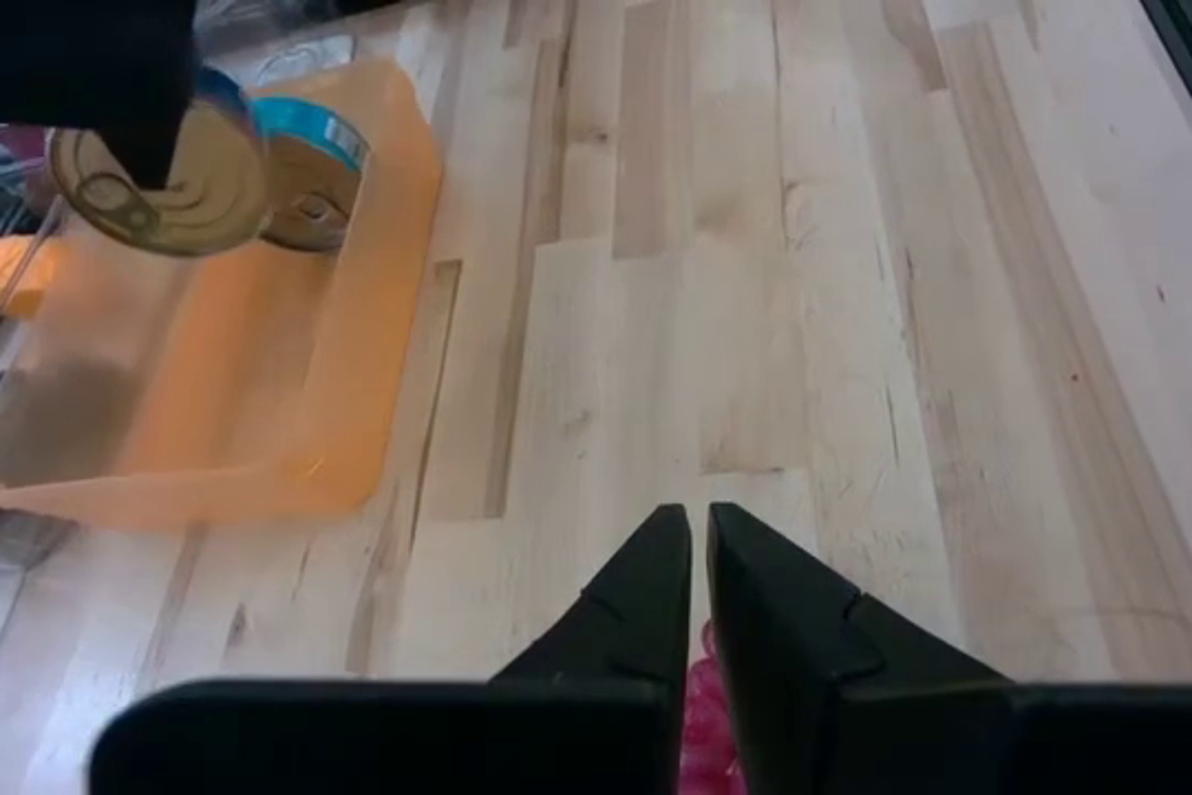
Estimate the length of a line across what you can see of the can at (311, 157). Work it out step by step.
Real span: about 8.6 cm
Edges: (311, 102), (311, 250)
Span in the image = 250 - 102 = 148 px
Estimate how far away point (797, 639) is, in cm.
6.6
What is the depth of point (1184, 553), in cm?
23.8
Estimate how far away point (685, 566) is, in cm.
8.3
